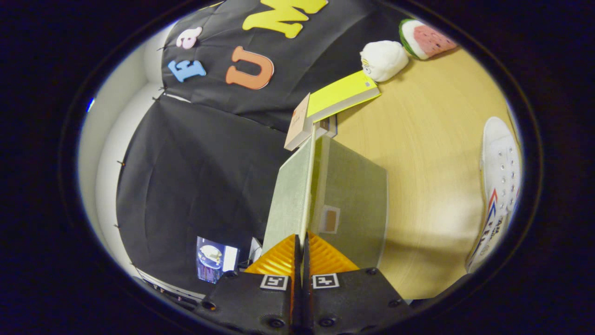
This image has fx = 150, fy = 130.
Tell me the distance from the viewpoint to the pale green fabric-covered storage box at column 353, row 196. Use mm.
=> 205 mm
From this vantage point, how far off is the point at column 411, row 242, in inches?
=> 6.8 in
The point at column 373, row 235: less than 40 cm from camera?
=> Yes
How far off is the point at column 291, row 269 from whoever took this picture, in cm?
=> 7.9 cm
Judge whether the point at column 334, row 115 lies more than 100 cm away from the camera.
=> No
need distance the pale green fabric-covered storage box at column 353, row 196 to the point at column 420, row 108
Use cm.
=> 28.3 cm
